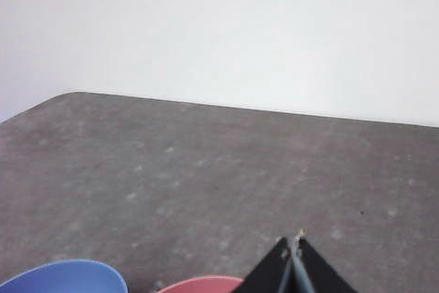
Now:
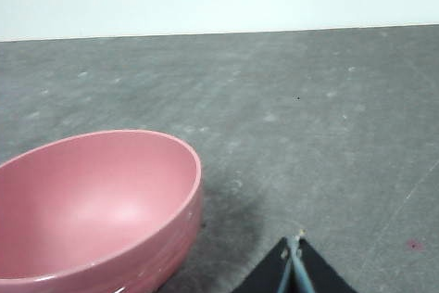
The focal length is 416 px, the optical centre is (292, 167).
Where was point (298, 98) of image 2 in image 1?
[362, 213]
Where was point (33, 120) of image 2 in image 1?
[132, 202]
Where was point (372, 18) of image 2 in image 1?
[433, 117]
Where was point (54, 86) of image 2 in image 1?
[146, 162]
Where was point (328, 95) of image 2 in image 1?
[390, 213]
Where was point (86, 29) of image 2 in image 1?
[170, 93]
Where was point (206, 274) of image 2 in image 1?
out of view
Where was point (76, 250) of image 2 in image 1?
out of view
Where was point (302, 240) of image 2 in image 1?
on the gripper
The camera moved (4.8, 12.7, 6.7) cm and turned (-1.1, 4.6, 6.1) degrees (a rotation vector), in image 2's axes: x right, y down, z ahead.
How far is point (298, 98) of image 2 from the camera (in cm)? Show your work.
Match in image 1: (362, 213)
Lens distortion: small
Corrected for the turn = (362, 213) rotated by (1.1, -4.6, -6.1) degrees = (332, 199)
Shift in y = 199 - 98 = 101 px
Pixels from centre = 199 - 167 = 32 px
Depth = (focal length · move down - pixels from centre · move ahead) / shift = (416 · 12.7 - 32 · 6.7) / 101 = (5283.2 - 214.4) / 101 = 5068.8 / 101 = 50.2 cm
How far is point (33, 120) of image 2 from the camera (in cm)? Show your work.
Match in image 1: (132, 202)
Lens distortion: small
Corrected for the turn = (132, 202) rotated by (1.1, -4.6, -6.1) degrees = (97, 214)
Shift in y = 214 - 120 = 94 px
Pixels from centre = 214 - 167 = 47 px
Depth = (focal length · move down - pixels from centre · move ahead) / shift = (416 · 12.7 - 47 · 6.7) / 94 = (5283.2 - 314.9) / 94 = 4968.3 / 94 = 52.9 cm
